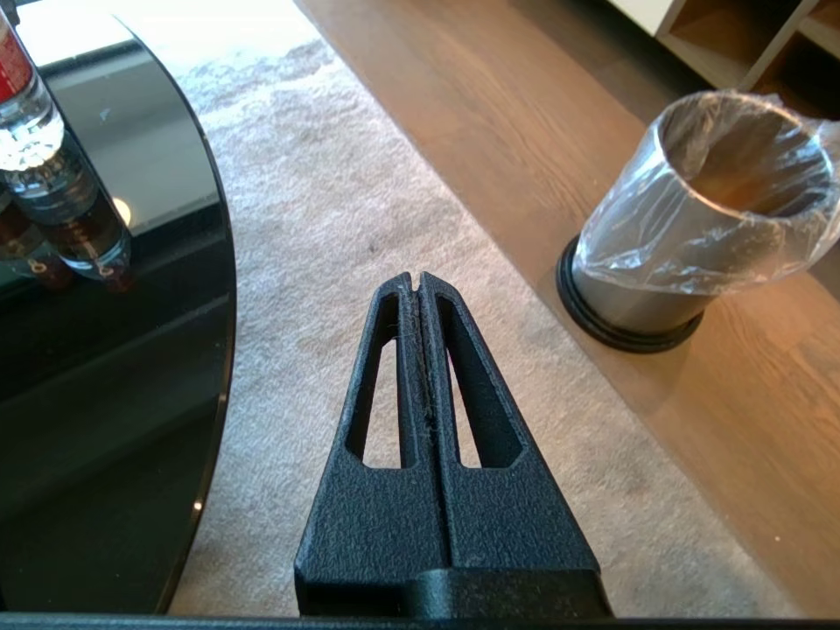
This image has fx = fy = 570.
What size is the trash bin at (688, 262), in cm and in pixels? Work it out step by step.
Physical span ≈ 35.9 cm
Edges: (628, 350), (792, 112)
Span in pixels = sqrt((792 - 628)^2 + (350 - 112)^2) = 289 px
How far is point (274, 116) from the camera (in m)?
1.050
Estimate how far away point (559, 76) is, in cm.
114.1
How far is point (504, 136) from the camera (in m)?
1.057
